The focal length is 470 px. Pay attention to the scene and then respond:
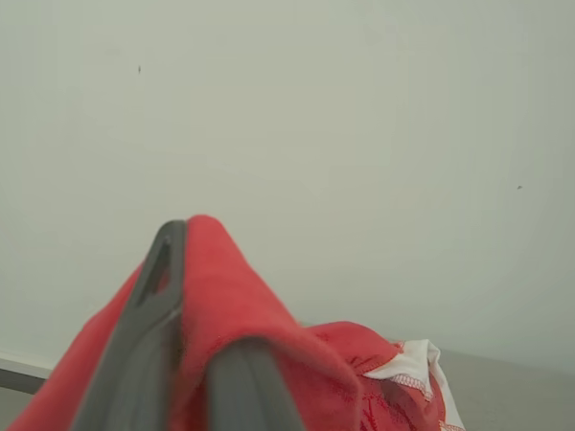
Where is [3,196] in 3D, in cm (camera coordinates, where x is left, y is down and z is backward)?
(43.5, -3.0, -65.3)

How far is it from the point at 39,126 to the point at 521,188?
69.6 cm

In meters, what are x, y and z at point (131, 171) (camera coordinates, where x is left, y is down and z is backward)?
(0.229, -0.065, -0.661)

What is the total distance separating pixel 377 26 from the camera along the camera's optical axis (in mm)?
636

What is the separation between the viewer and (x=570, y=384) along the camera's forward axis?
0.611 metres

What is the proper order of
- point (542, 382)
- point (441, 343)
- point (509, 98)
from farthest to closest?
1. point (441, 343)
2. point (509, 98)
3. point (542, 382)

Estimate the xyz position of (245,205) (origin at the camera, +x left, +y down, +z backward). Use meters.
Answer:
(0.063, -0.015, -0.690)

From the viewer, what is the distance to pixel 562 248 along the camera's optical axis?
747 millimetres

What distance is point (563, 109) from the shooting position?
27.07 inches

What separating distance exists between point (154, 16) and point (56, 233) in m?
0.353

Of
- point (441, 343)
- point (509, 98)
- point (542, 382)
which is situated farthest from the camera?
point (441, 343)

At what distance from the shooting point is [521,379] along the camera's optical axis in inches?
23.30

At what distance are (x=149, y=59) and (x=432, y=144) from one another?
40.9 centimetres

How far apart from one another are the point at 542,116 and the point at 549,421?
0.395m

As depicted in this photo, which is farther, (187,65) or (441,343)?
(441,343)

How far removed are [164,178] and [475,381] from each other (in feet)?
1.547

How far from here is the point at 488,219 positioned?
0.726 meters

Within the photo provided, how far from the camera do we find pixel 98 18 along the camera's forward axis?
599mm

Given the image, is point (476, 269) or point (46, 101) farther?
point (476, 269)

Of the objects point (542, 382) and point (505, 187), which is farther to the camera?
point (505, 187)

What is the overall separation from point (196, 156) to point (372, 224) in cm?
27.5

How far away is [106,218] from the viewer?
677 mm

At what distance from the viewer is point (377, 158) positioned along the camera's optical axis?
68.6cm
